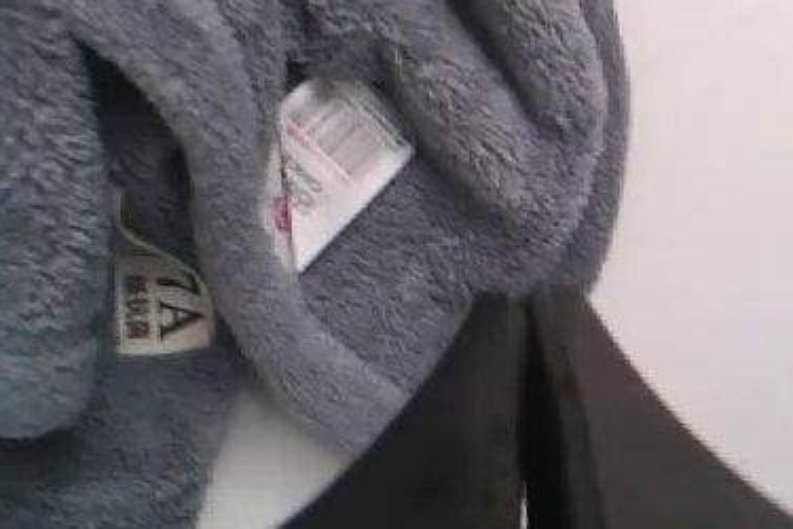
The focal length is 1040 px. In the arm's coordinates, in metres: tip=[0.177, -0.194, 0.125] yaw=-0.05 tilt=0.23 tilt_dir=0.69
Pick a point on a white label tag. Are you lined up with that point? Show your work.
White label tag: pixel (328, 166)
Going straight down, the gripper lands at: (435, 166)
Offset right in the picture ≈ -0.024 m
Offset up in the picture ≈ 0.000 m
Picture right, in the arm's axes = (cos(yaw), sin(yaw)) = (cos(-0.05), sin(-0.05)) = (0.999, -0.050)
Picture up, in the arm's axes = (-sin(yaw), cos(yaw)) = (0.050, 0.999)
Move = offset right × picture right + offset up × picture up = -0.024 × (0.999, -0.050) + 0.000 × (0.050, 0.999) = (-0.024, 0.001) m
Goal = tip + move = (0.177, -0.194) + (-0.024, 0.001) = (0.153, -0.193) m
Length of the move = √((-0.024)² + 0.001²) = 0.024 m
Lined up (within 0.02 m)? 0.024 ≥ 0.02, so no
